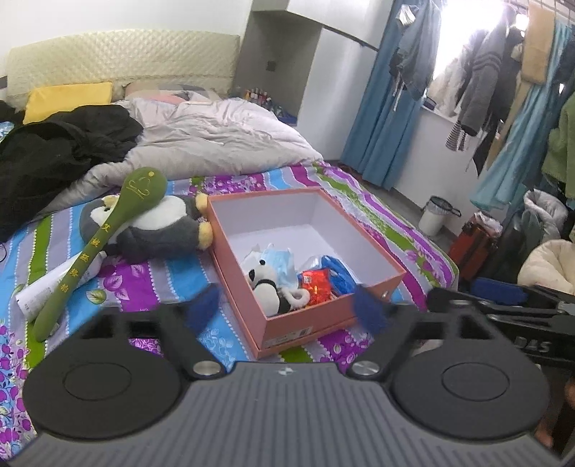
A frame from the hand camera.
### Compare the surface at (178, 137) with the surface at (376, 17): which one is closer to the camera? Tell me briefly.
The surface at (178, 137).

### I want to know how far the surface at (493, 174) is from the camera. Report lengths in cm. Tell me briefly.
98.2 centimeters or so.

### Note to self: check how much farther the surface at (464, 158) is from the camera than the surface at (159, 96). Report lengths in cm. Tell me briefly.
That's about 71.2 centimeters.

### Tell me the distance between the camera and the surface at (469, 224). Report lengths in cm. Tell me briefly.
145.8 centimeters.

